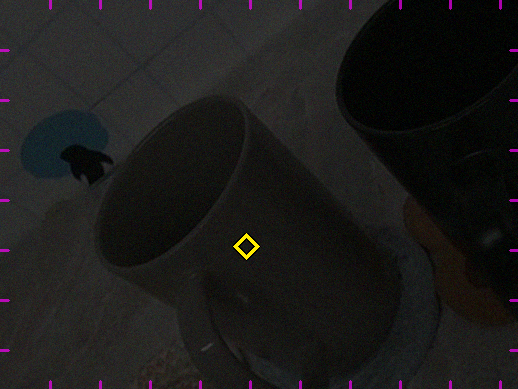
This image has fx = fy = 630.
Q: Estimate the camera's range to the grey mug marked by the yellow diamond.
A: Close to 22.1 centimetres.
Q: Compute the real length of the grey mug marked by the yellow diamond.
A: around 13.4 centimetres
